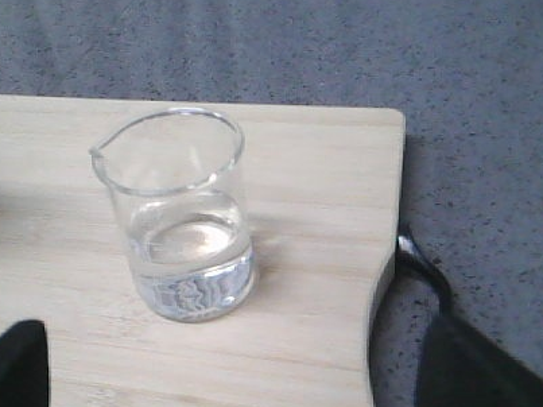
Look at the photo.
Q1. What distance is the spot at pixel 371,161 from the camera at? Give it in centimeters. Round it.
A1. Roughly 30 centimeters.

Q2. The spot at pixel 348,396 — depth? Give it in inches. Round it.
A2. Roughly 8 inches.

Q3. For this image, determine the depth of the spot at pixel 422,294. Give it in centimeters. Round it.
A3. Roughly 26 centimeters.

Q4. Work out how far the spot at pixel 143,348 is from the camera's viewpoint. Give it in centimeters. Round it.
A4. Roughly 22 centimeters.

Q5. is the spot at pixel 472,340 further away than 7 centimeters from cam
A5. Yep.

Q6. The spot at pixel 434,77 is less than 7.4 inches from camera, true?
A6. Nope.

